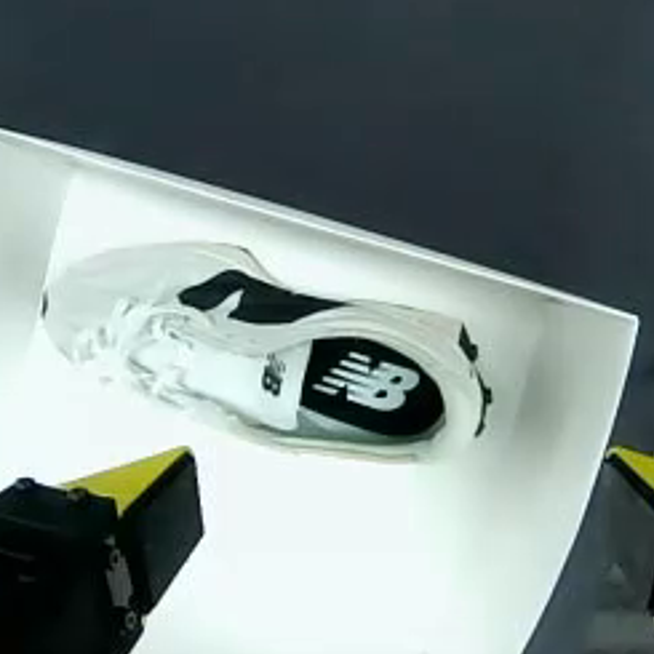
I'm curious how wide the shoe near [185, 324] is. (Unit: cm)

8.2 cm

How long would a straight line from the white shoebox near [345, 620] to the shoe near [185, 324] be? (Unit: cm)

26.5 cm

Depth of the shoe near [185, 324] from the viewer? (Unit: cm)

29.0 cm

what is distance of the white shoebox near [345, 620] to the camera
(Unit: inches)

14.3 in

